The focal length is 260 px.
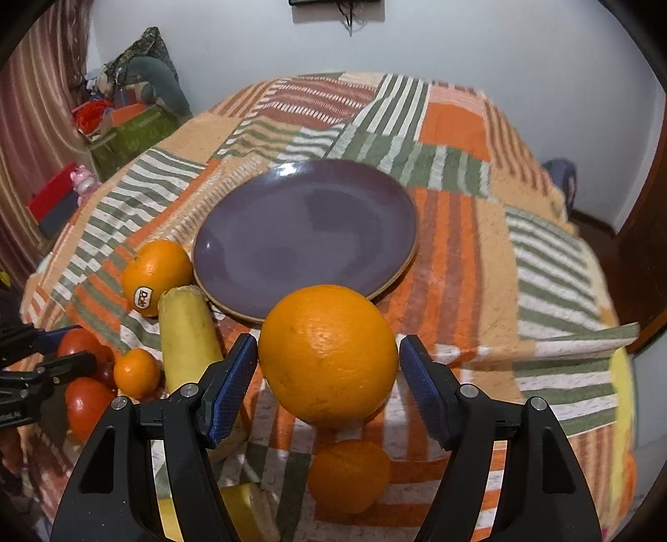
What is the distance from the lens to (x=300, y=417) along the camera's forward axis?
0.330ft

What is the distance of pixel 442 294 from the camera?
165 millimetres

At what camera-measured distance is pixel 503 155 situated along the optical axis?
31.3 centimetres

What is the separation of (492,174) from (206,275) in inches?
14.82

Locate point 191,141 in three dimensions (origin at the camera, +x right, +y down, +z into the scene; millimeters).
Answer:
(-231, -231, 353)

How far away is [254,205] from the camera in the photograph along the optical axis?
0.807 ft

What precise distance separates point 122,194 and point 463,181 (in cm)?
48.1

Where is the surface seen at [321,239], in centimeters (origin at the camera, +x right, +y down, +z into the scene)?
(-0.4, -3.1, 21.4)

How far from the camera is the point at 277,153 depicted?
13.04 inches

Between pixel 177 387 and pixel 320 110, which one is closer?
pixel 177 387

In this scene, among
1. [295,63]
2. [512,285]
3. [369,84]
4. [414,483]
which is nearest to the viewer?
[414,483]

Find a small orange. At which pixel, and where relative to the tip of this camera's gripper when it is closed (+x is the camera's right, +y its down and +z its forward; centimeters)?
(348, 475), offset (0.8, 4.2, -5.1)

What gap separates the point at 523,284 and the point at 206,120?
52.7cm

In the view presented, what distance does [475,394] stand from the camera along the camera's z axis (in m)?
0.07

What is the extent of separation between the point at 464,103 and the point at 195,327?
584mm

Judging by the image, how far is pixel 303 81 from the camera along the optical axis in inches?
16.24

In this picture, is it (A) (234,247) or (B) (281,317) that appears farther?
(A) (234,247)

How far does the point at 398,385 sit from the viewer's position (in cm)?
13.1
